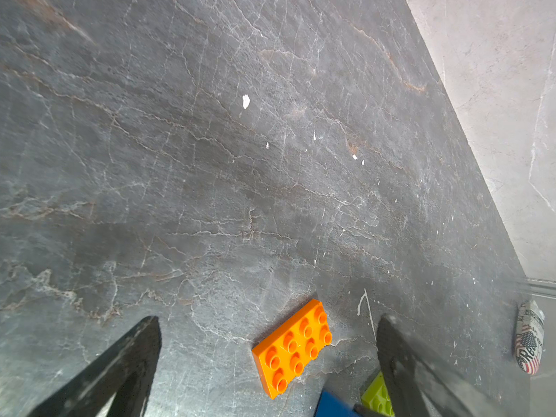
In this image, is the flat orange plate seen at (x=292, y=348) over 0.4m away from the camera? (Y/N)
N
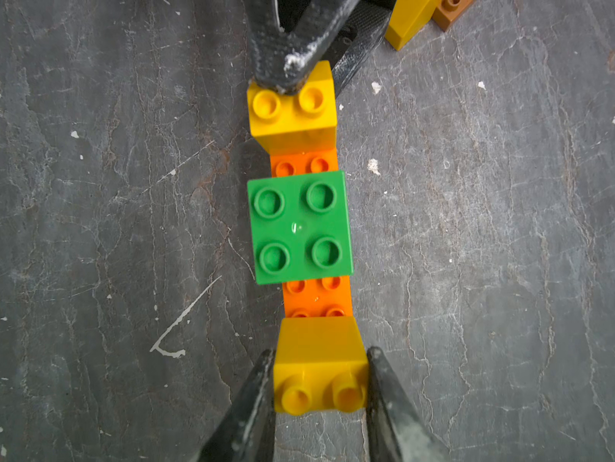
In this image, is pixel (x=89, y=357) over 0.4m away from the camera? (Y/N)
N
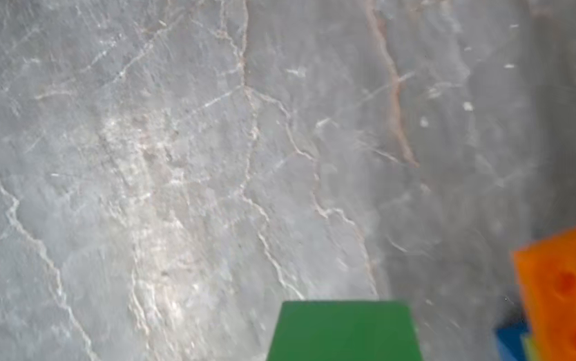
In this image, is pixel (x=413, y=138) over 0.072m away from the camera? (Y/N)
Y
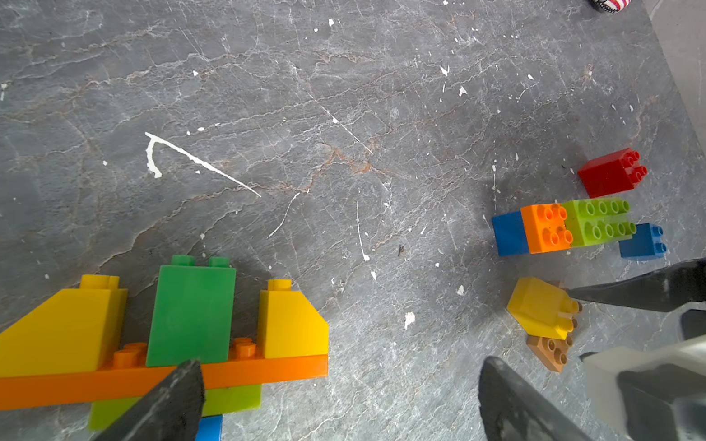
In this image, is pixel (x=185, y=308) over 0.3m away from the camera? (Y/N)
N
